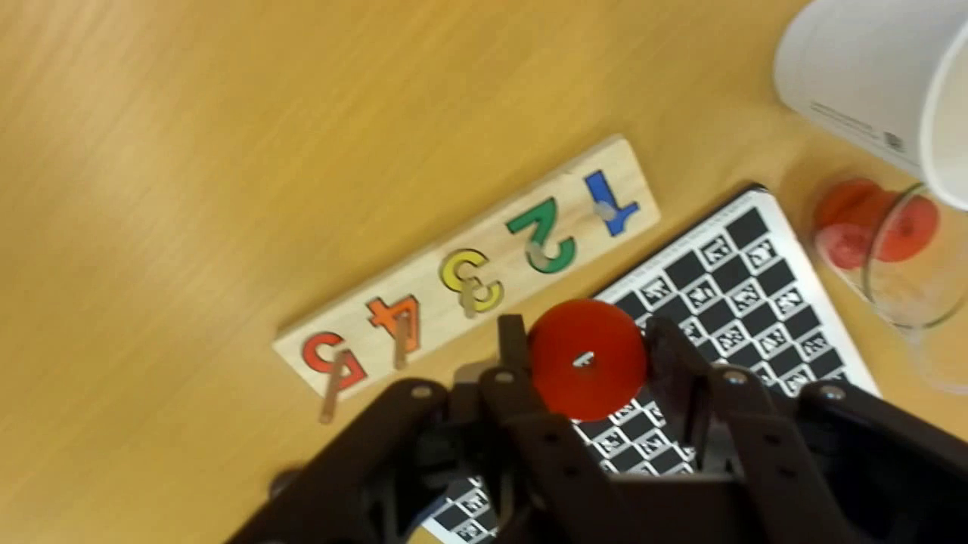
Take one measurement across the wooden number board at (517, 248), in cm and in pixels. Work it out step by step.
True size ≈ 21.6 cm
Endpoints: (301, 376), (643, 175)
Size in the image = √((643 - 301)² + (376 - 175)²) = 397 px
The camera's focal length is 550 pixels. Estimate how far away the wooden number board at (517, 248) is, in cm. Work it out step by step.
Depth = focal length · true size / size in the image = 550 · 21.6 / 397 = 29.9 cm
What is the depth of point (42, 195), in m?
0.260
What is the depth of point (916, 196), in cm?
27.5
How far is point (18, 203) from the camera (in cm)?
26.1
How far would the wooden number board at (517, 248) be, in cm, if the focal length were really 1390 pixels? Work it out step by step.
Depth = focal length · true size / size in the image = 1390 · 21.6 / 397 = 75.6 cm
